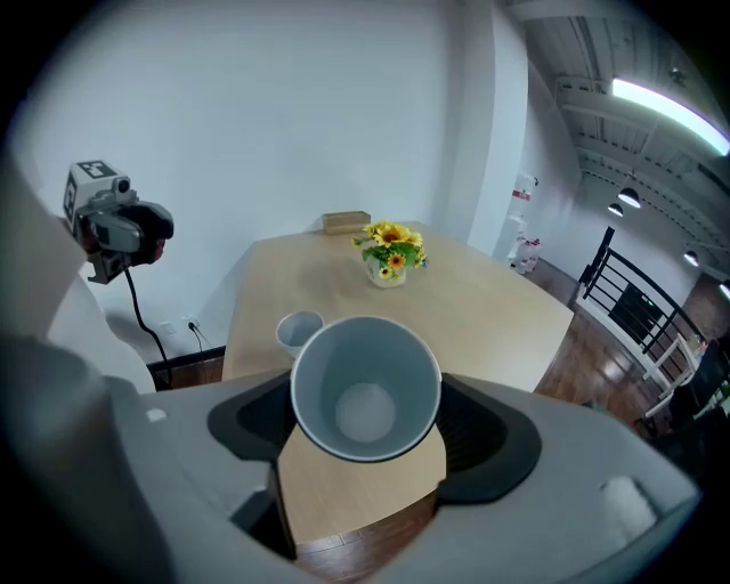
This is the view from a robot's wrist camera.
- Pick the farther one: point [403, 217] or point [329, 331].
= point [403, 217]
- In this picture, how far from the camera is point [492, 178]? I need it in inches. Digits only.
= 33.5
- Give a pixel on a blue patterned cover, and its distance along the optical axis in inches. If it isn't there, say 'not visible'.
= not visible
